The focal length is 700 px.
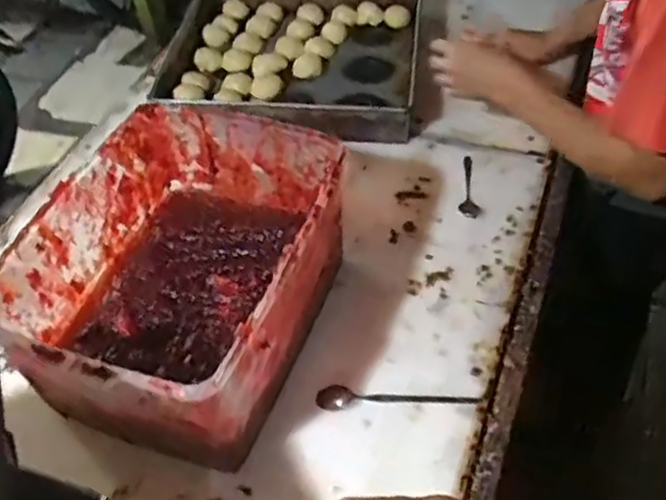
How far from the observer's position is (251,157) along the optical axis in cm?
90.6

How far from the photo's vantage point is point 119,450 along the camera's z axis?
78.5 centimetres

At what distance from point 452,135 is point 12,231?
69.6 cm

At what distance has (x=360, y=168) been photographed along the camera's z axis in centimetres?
107.1

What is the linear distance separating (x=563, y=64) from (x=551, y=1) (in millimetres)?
308

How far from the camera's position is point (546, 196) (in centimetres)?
99.7

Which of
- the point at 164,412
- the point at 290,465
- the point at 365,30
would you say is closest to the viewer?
the point at 164,412

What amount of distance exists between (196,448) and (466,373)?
314mm

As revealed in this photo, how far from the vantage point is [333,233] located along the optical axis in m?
0.818

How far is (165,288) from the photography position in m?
0.854

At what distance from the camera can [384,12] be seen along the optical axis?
141.0cm

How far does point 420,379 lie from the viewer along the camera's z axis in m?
0.806

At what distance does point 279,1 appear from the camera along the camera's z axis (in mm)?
1468

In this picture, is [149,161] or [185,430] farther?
[149,161]

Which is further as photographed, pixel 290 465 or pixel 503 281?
pixel 503 281

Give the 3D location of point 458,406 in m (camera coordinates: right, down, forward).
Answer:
(0.138, 0.172, 0.777)

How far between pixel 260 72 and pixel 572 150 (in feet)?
1.998

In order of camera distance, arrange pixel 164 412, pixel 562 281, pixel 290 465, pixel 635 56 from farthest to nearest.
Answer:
1. pixel 562 281
2. pixel 635 56
3. pixel 290 465
4. pixel 164 412

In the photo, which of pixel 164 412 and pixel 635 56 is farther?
pixel 635 56

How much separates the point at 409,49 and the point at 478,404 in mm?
726

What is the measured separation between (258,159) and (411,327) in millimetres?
288

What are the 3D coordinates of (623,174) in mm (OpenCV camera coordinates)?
(348, -90, 851)

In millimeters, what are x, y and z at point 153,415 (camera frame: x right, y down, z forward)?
(-176, 162, 685)
